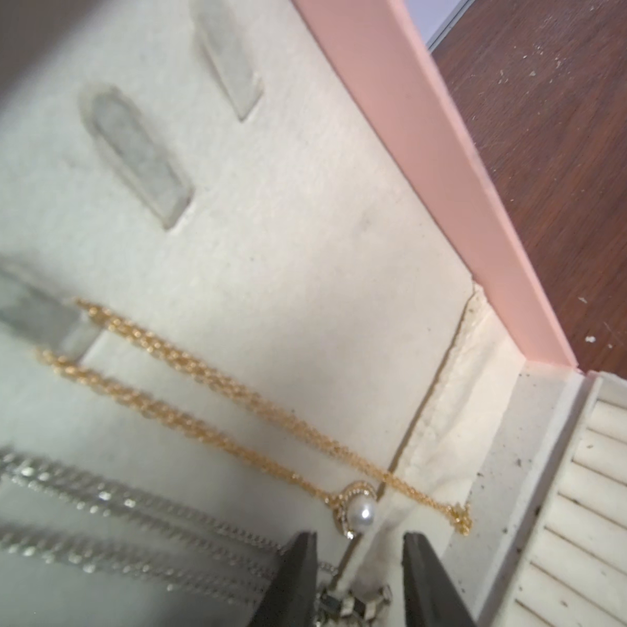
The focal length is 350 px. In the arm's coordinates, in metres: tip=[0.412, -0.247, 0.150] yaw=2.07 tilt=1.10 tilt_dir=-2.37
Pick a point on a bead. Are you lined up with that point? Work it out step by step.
Bead: pixel (362, 503)
Going straight down, the gripper lands at: (366, 533)
Gap right in the image ~ 0.000 m
Gap up in the image ~ 0.007 m
Image right, in the arm's axes = (cos(yaw), sin(yaw)) = (cos(2.07), sin(2.07)) = (-0.479, 0.878)
Image up, in the arm's axes = (-sin(yaw), cos(yaw)) = (-0.878, -0.479)
Move = gap right * image right + gap up * image up = 0.000 * (-0.479, 0.878) + 0.007 * (-0.878, -0.479) = (-0.006, -0.003) m
Target = tip + move = (0.412, -0.247) + (-0.006, -0.003) = (0.406, -0.250) m
Distance to move = sqrt((-0.006)**2 + (-0.003)**2) = 0.007 m
Lined up (within 0.02 m)? 0.007 < 0.02, so yes
